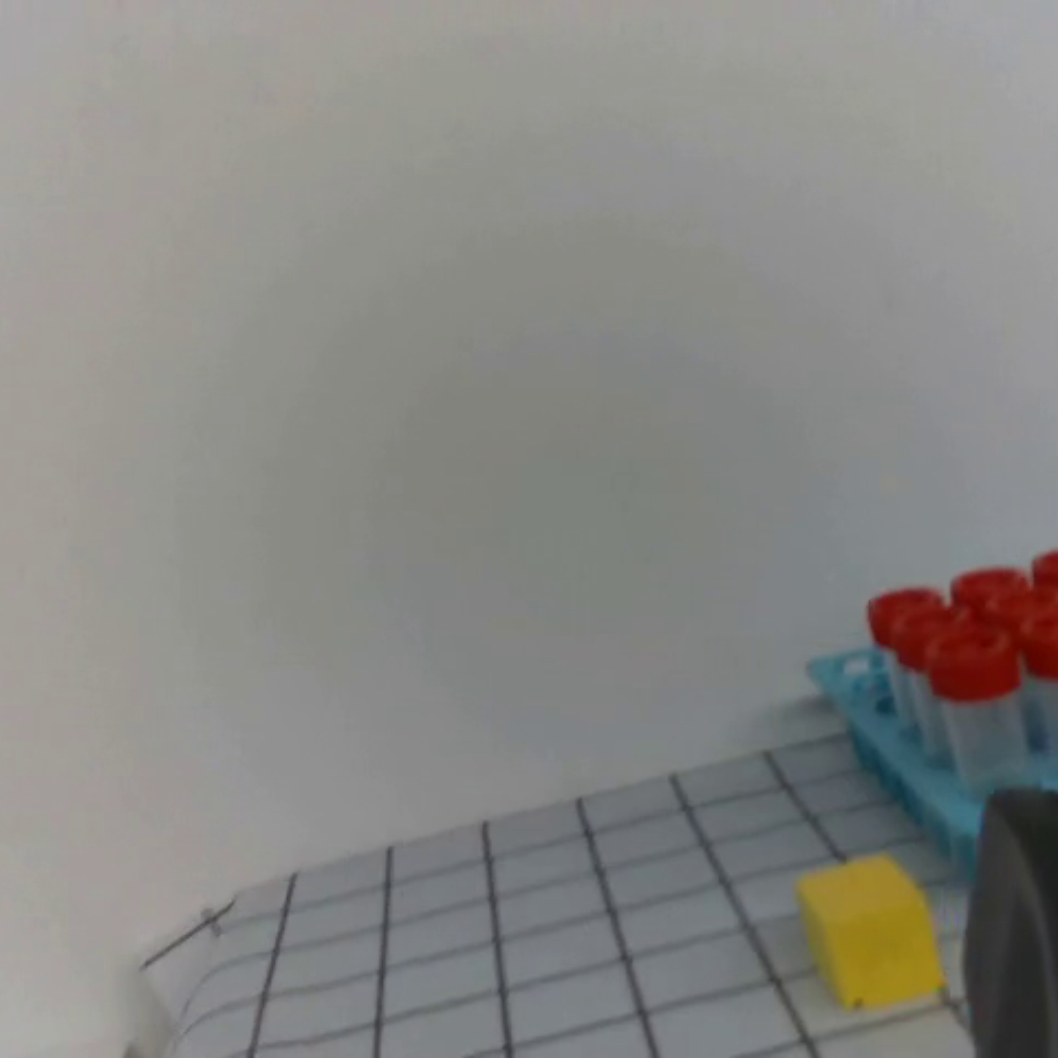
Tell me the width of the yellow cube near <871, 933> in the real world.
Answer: The width across the yellow cube near <871, 933> works out to 4.7 cm.
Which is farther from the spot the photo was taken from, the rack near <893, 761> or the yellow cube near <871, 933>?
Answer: Given the rack near <893, 761> and the yellow cube near <871, 933>, the farther one from the lens is the rack.
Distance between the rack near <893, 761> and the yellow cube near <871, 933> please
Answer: The rack near <893, 761> and the yellow cube near <871, 933> sit about 9.5 cm from each other.
